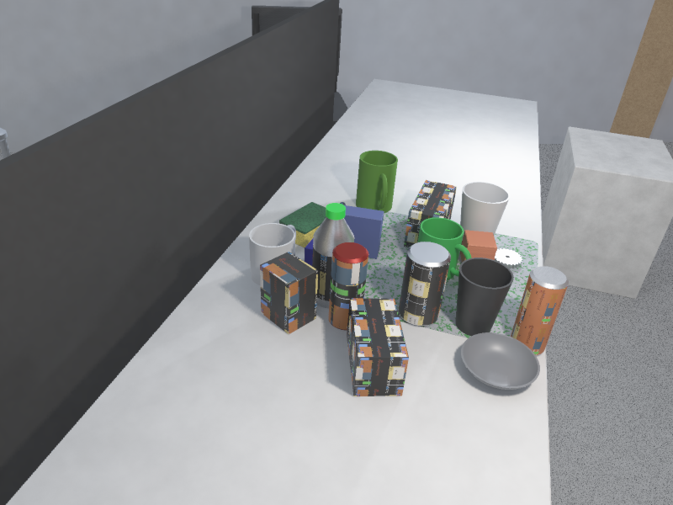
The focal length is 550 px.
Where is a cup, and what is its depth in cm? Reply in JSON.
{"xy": [480, 210], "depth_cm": 102.3}
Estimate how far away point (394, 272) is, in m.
0.997
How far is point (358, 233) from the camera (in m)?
1.006
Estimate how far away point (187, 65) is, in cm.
295.4
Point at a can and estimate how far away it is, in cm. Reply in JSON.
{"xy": [347, 280], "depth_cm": 80.2}
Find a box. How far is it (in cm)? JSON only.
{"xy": [288, 292], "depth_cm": 79.8}
